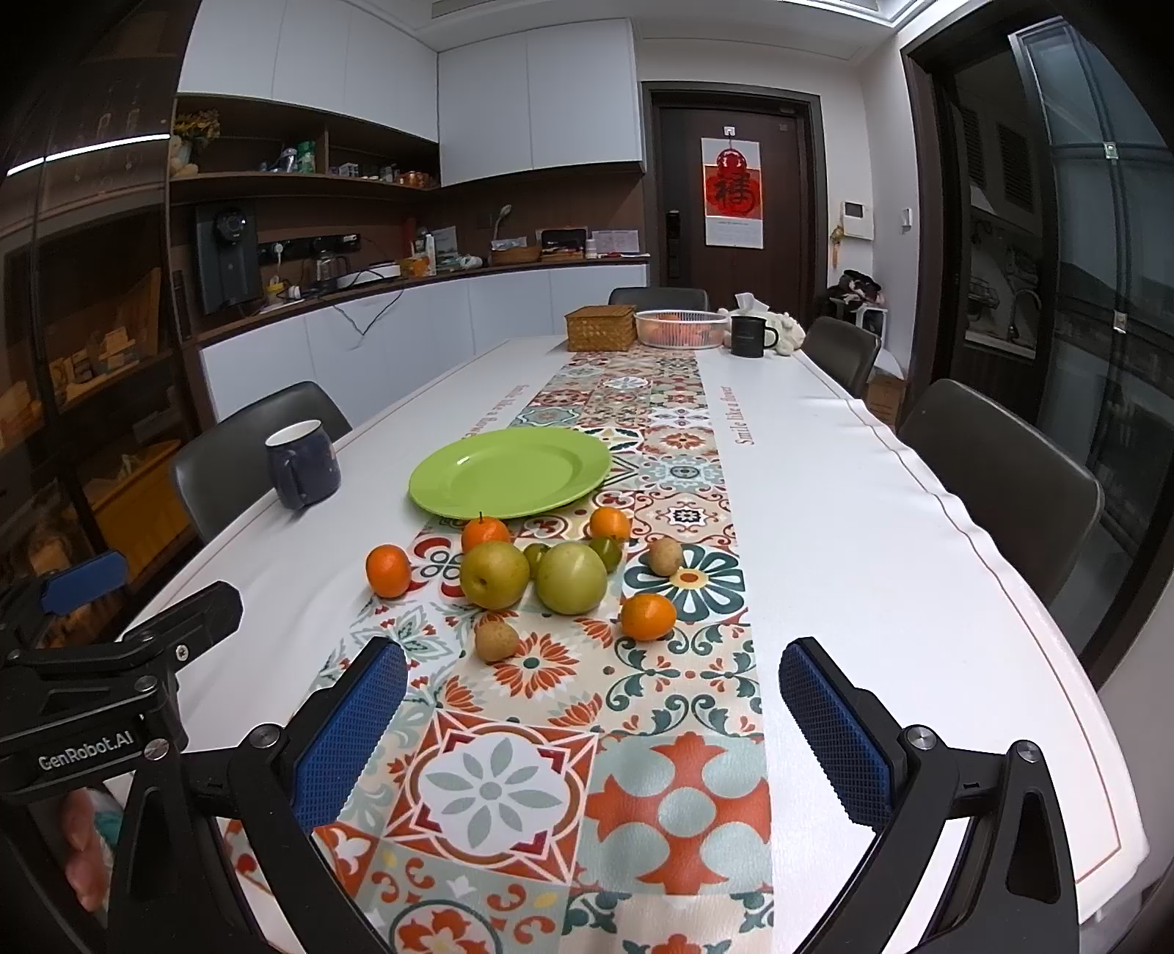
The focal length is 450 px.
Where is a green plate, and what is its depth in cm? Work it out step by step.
Pixel: (515, 472)
Edge pixels: (408, 486), (610, 459)
Size in the image = √((610 - 408)² + (486 - 459)²) = 204 px
Physical size ≈ 22.3 cm
Depth = focal length · physical size / size in the image = 450 · 22.3 / 204 = 49.2 cm
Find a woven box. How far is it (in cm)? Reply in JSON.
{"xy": [596, 326], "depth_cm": 107.9}
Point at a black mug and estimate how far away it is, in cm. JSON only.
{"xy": [303, 465], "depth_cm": 45.4}
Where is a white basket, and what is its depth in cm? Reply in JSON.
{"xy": [662, 329], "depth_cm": 109.7}
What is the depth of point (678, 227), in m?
2.198
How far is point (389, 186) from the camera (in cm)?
161.2
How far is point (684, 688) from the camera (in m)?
0.255
